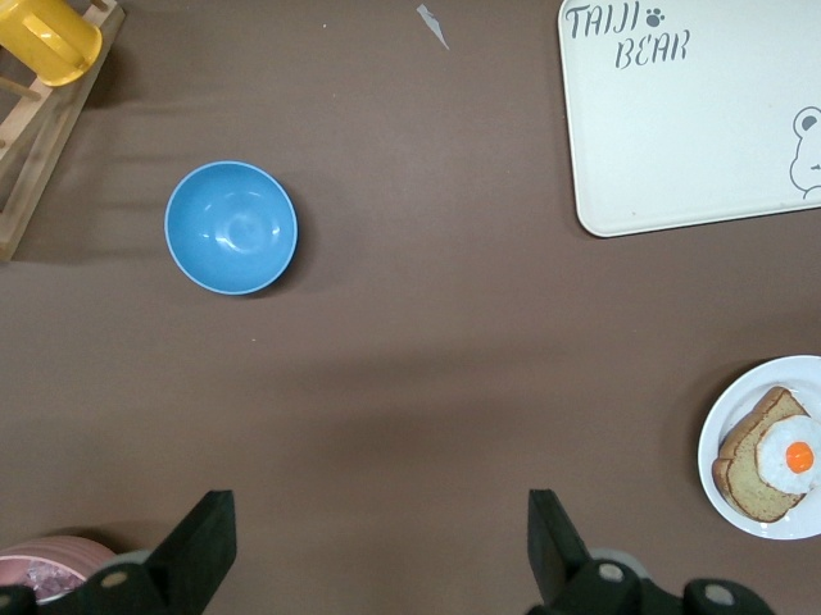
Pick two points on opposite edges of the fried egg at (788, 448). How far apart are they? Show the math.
Actual size ≈ 8.4 cm
Opposite edges: (788, 418), (788, 492)
Apparent size = 492 − 418 = 74 px
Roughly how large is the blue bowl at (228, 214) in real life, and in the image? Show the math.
Actual size ≈ 13.8 cm
Opposite edges: (231, 162), (231, 294)
Apparent size = 294 − 162 = 132 px
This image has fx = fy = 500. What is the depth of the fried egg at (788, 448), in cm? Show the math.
Depth = focal length × actual size / apparent size = 500 × 8.4 / 74 = 56.8 cm
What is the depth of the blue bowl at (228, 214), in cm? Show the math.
Depth = focal length × actual size / apparent size = 500 × 13.8 / 132 = 52.3 cm
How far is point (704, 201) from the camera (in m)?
0.556
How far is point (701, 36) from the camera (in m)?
0.536
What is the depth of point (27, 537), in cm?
59.9
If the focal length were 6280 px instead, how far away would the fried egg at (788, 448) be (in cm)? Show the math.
Depth = focal length × actual size / apparent size = 6280 × 8.4 / 74 = 712.9 cm
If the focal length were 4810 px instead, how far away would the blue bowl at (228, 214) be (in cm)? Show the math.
Depth = focal length × actual size / apparent size = 4810 × 13.8 / 132 = 502.9 cm
